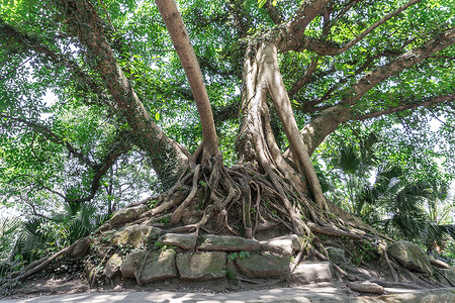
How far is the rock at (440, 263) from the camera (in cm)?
422.9
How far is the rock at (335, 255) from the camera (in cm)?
380.5
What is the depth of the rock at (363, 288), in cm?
278.7
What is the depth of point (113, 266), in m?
3.184
